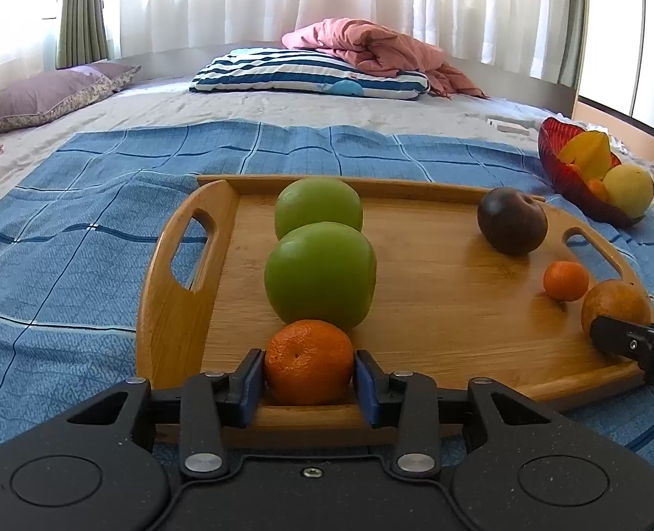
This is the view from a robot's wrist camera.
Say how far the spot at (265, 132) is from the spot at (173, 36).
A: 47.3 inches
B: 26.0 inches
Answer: A
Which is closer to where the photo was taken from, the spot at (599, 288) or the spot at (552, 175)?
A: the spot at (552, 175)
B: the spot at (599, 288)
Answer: B
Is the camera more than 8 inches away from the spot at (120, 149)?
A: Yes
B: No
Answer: A
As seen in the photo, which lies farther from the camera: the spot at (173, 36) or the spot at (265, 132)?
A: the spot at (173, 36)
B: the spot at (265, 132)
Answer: A
